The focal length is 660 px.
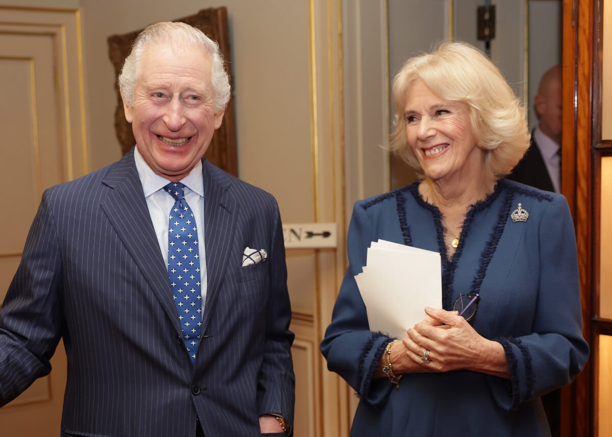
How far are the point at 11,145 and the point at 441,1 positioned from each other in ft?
10.3

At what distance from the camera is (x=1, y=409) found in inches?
179

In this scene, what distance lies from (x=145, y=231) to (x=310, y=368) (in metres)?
2.14

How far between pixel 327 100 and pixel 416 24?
650 millimetres

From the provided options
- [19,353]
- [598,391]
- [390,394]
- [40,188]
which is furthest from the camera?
[40,188]

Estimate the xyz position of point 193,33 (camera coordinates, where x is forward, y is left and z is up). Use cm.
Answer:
(172, 30, 48)

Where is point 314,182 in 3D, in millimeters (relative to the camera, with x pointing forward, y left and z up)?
(3457, -44, 188)

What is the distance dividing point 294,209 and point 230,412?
202 centimetres

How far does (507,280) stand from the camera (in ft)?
5.78

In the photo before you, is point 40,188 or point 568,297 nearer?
point 568,297

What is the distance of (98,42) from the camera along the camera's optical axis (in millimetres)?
4828

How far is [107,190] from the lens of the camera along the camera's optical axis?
1.68 metres

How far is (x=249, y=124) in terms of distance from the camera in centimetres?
384

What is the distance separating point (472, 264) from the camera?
1.82 meters

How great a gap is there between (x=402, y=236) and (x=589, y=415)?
3.09ft

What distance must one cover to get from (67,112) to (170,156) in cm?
359

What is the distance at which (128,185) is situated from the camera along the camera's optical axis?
5.57 ft

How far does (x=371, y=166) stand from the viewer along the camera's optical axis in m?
3.43

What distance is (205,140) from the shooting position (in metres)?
1.77

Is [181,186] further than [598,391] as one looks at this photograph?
No

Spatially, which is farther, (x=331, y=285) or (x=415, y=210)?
(x=331, y=285)

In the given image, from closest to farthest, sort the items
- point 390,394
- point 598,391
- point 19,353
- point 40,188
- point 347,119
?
point 19,353
point 390,394
point 598,391
point 347,119
point 40,188

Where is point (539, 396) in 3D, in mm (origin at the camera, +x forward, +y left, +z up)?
(1795, -640, -488)
